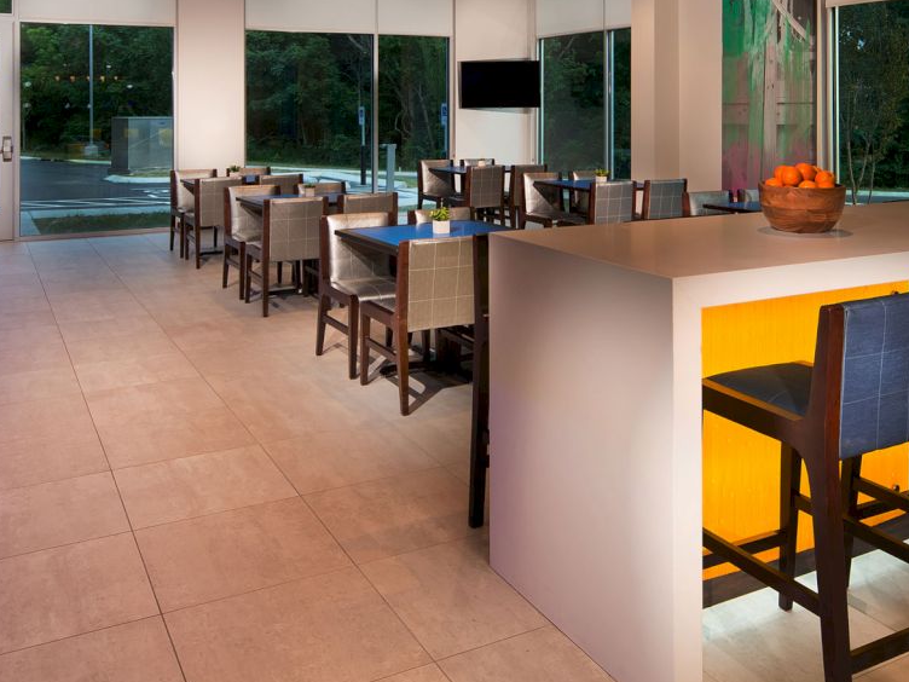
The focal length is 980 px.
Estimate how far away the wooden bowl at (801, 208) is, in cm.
308.6
